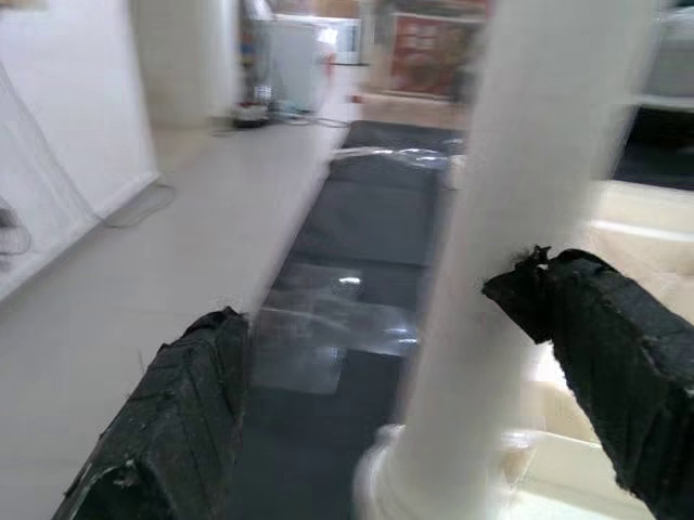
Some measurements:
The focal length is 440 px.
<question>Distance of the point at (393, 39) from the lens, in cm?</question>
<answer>Estimated at 112.2 cm.</answer>
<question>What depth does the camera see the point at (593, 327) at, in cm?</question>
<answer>Approximately 7.7 cm.</answer>
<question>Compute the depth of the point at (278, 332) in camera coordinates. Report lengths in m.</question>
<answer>Roughly 0.327 m from the viewpoint.</answer>
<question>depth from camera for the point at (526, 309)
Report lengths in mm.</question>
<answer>About 93 mm.</answer>
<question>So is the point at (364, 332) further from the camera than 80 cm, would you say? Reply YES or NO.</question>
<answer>NO</answer>
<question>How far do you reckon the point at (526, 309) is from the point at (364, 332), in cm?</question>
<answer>It's about 24.7 cm.</answer>
